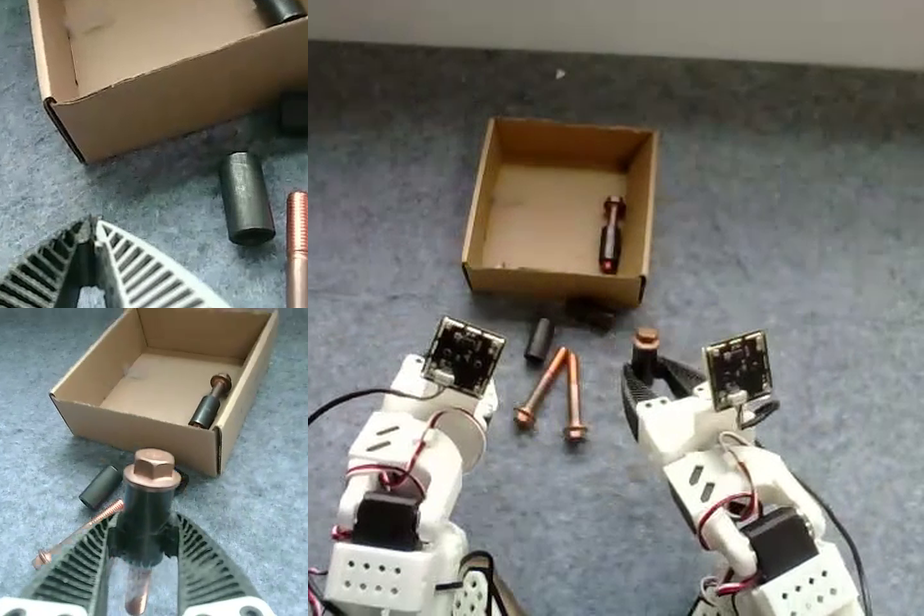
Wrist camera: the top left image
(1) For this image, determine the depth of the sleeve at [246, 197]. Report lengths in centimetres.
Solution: 17.3 centimetres or so.
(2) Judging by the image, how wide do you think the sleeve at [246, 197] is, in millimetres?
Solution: 17 millimetres wide.
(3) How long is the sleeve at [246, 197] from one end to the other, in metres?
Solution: Roughly 0.037 metres at its longest.
